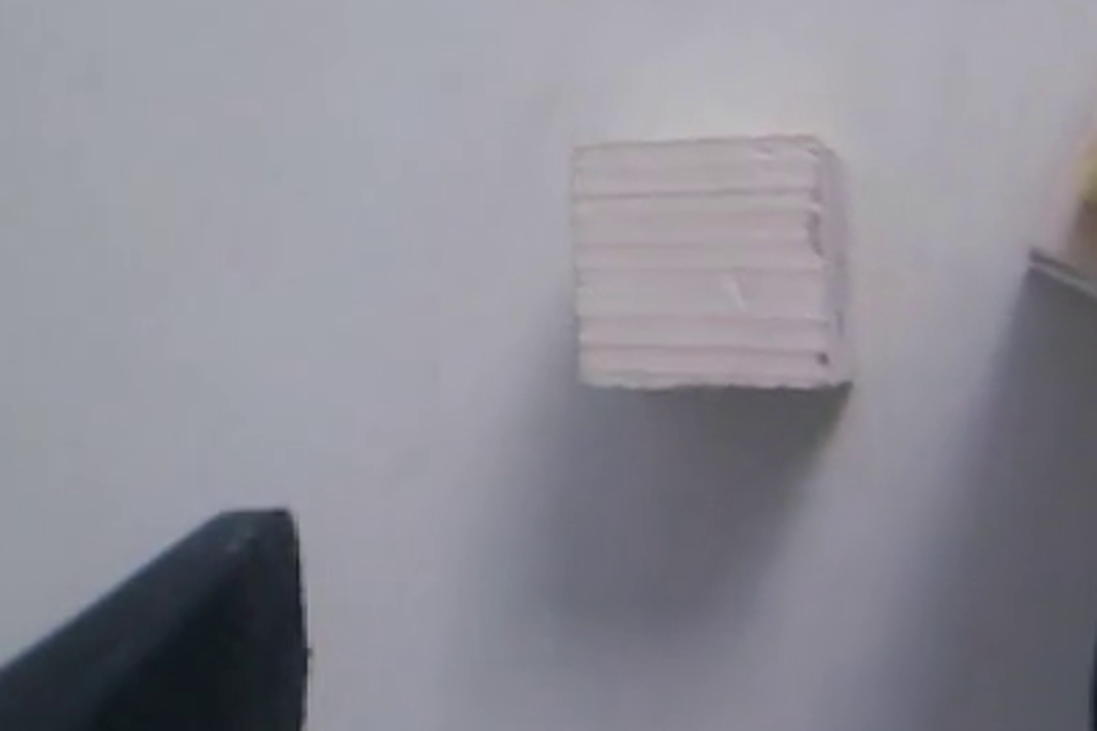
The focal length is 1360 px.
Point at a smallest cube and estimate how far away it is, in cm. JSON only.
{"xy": [710, 245], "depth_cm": 26.2}
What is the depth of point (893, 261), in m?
0.304
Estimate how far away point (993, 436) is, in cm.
29.7
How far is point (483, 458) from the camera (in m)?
0.324
